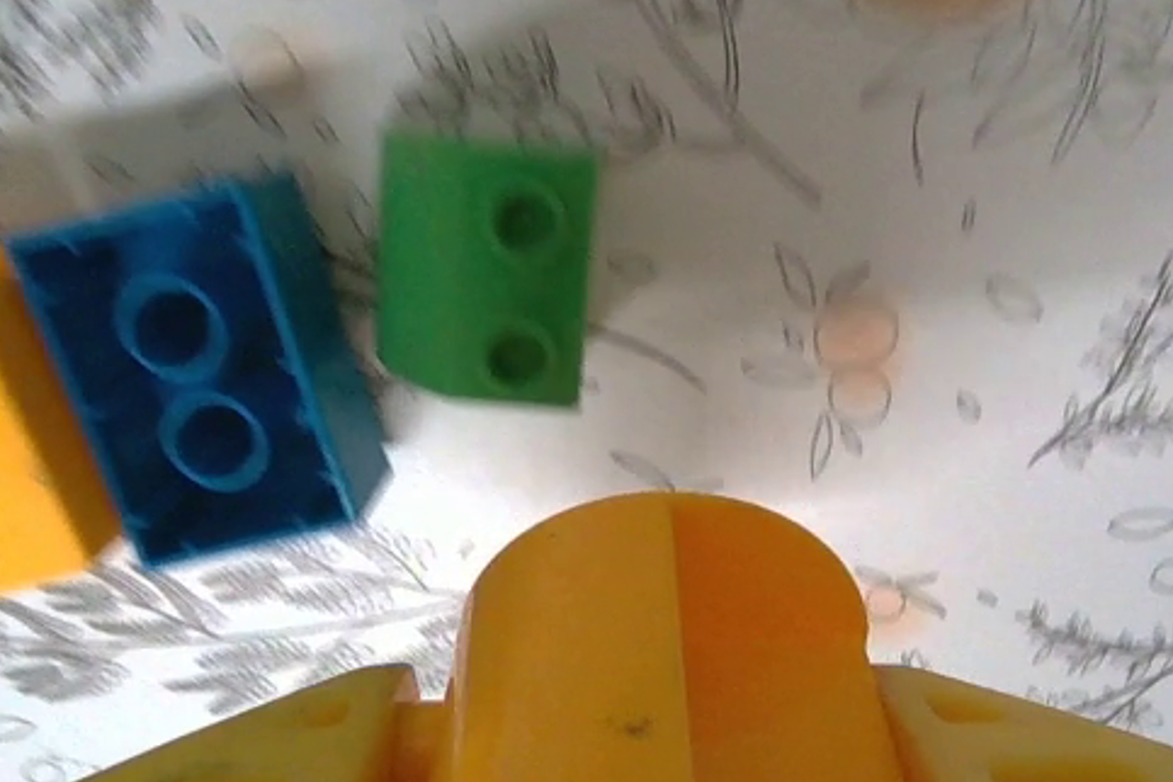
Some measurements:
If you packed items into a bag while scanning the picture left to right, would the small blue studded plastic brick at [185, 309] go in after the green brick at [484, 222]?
No
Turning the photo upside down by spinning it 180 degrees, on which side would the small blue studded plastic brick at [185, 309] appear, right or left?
Right
